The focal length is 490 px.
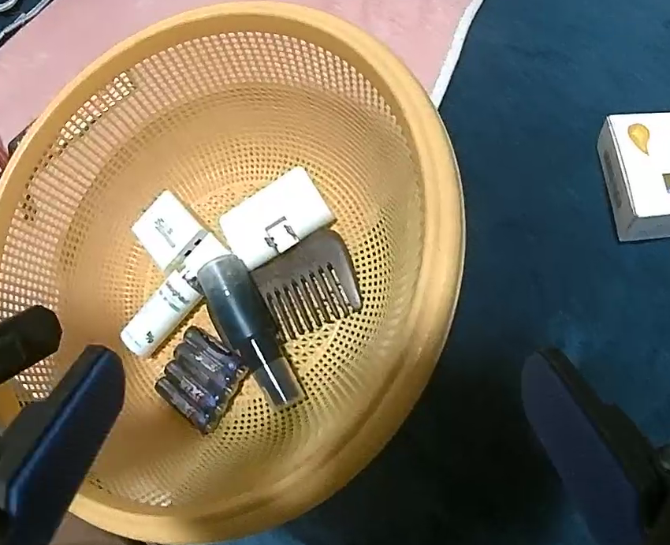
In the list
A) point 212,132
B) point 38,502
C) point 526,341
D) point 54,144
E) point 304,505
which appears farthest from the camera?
point 212,132

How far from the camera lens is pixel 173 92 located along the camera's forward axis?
289 millimetres

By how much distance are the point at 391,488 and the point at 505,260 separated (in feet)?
0.450

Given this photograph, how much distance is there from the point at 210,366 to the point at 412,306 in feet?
0.502

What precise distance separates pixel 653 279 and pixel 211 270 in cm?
24.9

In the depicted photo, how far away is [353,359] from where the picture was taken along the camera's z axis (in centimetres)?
26.1

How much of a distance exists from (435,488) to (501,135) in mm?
210

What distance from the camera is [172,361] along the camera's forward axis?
0.934ft

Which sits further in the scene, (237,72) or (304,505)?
(237,72)

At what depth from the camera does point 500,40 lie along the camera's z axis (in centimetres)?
30.7

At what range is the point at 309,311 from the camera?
27.9 cm

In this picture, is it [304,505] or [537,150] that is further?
[537,150]

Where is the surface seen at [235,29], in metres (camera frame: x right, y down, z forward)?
(-0.055, -0.135, 0.243)

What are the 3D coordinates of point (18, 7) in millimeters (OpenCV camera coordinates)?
(-426, -347, 478)

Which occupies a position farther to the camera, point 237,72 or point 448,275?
point 237,72

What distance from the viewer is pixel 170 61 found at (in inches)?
10.48

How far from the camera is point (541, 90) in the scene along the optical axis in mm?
285

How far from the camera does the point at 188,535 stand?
163mm

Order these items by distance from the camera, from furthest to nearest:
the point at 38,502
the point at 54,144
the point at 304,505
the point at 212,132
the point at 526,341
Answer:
the point at 212,132 > the point at 54,144 > the point at 526,341 > the point at 304,505 > the point at 38,502

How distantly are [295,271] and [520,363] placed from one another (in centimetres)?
13.7

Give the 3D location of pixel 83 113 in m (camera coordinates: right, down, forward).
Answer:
(-0.162, -0.099, 0.270)

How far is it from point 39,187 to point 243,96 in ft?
0.485

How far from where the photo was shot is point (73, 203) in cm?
29.7
